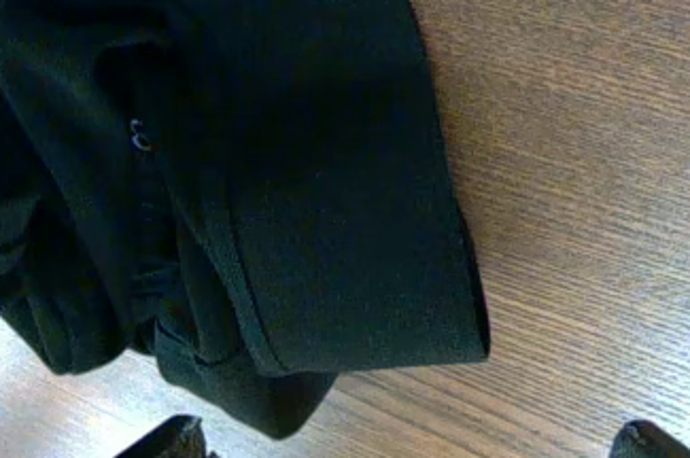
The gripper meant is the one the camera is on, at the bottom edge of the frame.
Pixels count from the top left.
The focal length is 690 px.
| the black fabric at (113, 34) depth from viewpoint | 19.3 centimeters. |
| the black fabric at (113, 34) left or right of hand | Left. |
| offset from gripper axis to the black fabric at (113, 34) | Left by 8.3 centimeters, then up by 3.4 centimeters. |
